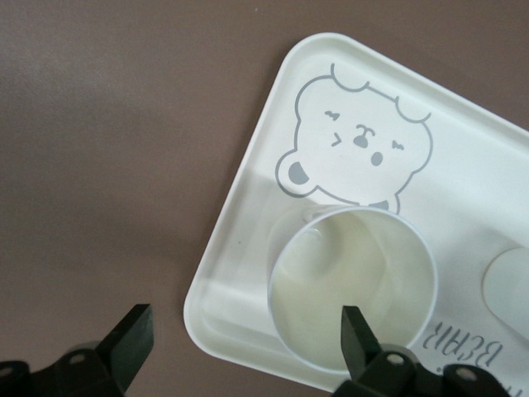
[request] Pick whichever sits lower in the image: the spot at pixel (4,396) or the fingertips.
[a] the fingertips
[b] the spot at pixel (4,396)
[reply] [b] the spot at pixel (4,396)
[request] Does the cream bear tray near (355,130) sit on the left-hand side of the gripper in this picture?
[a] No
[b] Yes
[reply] [a] No
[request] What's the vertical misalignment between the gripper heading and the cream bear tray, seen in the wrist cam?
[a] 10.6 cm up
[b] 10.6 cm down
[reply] [a] 10.6 cm up
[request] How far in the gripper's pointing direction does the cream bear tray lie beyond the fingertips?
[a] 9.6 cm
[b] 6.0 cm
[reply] [b] 6.0 cm
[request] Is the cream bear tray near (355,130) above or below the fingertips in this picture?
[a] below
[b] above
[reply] [b] above
